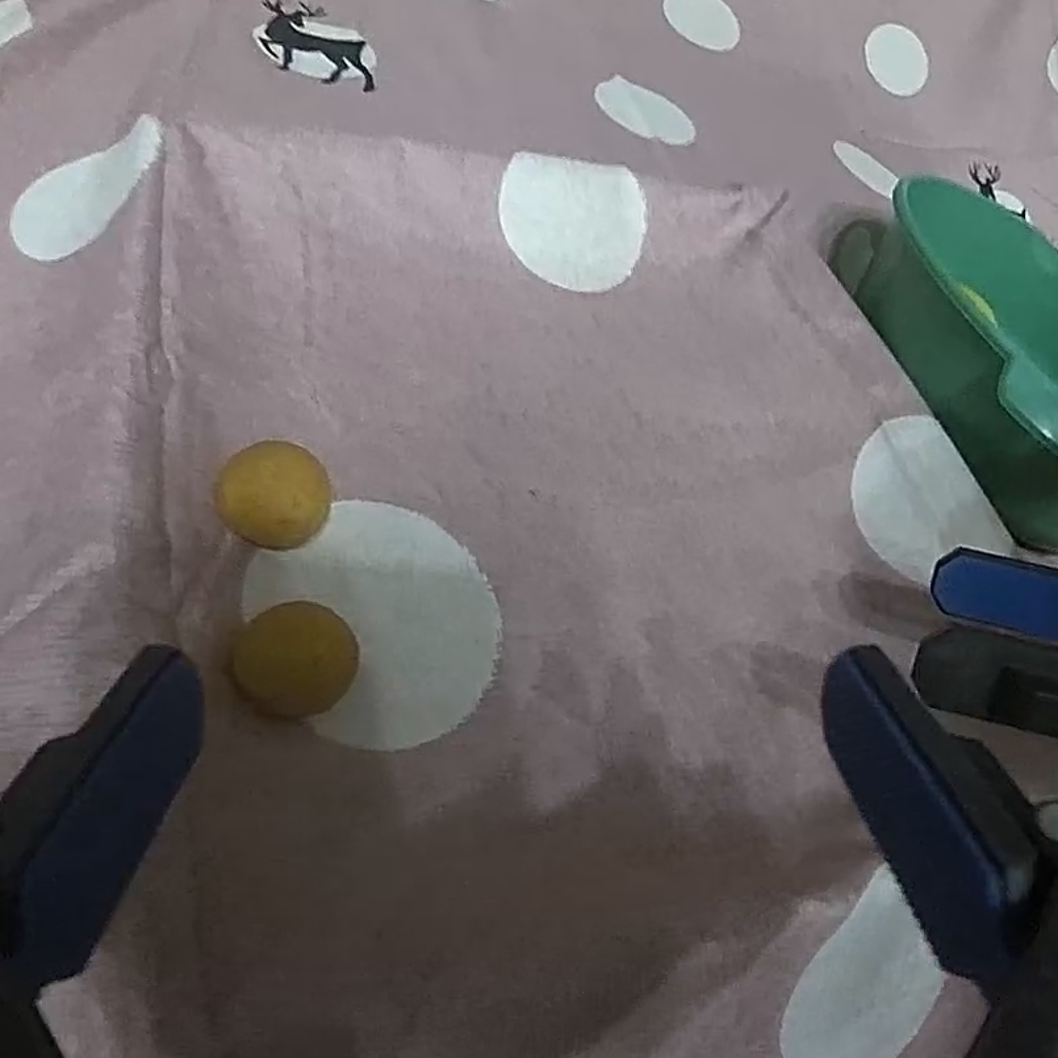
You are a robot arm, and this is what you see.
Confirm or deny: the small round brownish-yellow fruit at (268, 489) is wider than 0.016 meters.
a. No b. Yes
b
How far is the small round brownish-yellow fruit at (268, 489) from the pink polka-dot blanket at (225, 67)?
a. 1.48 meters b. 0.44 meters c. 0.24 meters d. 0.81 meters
c
